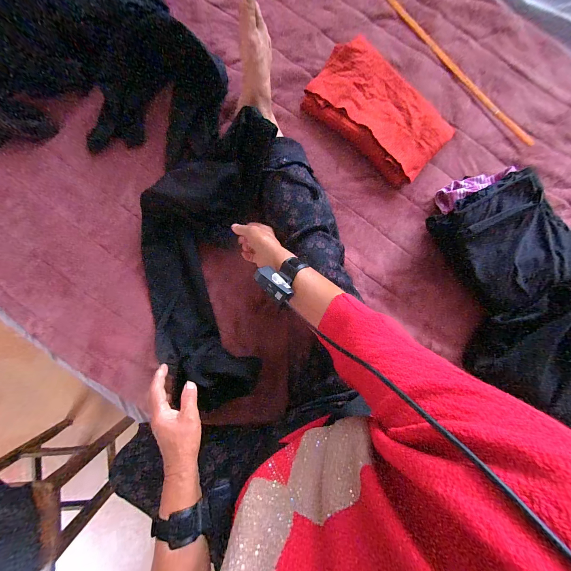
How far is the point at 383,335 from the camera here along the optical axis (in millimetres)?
295

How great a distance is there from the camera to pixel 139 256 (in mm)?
547

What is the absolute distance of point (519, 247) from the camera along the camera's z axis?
0.498 m

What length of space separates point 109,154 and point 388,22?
0.722 metres

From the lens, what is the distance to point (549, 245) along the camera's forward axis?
0.490m

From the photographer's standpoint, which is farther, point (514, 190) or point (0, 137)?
point (0, 137)

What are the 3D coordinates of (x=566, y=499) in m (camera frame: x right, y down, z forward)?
(0.143, 0.109, 0.129)

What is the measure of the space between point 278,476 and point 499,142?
0.811m

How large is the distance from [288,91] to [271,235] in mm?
364

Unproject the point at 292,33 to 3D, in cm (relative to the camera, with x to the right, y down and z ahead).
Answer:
(1.8, -59.1, 59.6)

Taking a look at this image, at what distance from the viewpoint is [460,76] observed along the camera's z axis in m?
0.594

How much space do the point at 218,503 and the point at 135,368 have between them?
324 millimetres

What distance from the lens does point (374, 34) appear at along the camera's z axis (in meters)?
0.604

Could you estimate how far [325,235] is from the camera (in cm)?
48.3

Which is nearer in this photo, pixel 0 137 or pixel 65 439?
pixel 0 137

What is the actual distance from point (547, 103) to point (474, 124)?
194 mm

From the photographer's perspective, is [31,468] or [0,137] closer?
[0,137]

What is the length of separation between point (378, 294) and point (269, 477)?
0.413 m

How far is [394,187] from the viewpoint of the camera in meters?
0.576

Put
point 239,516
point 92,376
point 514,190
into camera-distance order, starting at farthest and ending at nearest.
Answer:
point 92,376 > point 514,190 > point 239,516

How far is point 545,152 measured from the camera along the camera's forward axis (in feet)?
1.949

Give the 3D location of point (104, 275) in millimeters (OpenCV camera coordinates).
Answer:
(-397, -22, 558)

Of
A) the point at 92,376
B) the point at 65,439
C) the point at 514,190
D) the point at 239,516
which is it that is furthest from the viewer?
the point at 65,439
